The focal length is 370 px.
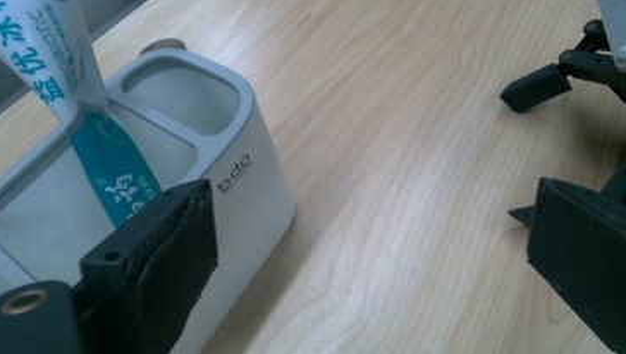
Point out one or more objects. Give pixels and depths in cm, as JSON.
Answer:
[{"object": "tube", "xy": [73, 81], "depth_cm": 14.2}, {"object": "holder", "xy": [245, 176], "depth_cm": 17.3}]

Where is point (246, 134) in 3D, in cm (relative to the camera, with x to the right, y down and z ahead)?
(-2.8, -1.8, 16.1)

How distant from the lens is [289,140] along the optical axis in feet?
0.95

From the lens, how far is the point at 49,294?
6.3cm

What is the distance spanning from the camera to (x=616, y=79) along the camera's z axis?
201mm

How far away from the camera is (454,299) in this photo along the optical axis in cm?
21.3

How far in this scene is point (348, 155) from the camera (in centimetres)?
27.5

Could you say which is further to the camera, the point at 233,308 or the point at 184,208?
the point at 233,308

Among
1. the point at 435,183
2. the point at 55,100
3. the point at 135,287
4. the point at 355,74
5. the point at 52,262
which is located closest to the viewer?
the point at 135,287

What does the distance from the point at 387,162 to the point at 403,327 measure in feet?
0.37

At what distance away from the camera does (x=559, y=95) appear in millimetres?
272

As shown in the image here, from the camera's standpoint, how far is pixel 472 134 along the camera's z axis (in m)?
0.27

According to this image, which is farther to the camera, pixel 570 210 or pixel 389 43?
pixel 389 43

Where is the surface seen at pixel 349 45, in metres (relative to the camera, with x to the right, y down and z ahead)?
(0.034, -0.119, 0.334)

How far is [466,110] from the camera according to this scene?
279mm

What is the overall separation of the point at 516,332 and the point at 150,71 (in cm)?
23.9

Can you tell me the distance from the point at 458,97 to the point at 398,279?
153 millimetres

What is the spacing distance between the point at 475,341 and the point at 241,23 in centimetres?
33.9
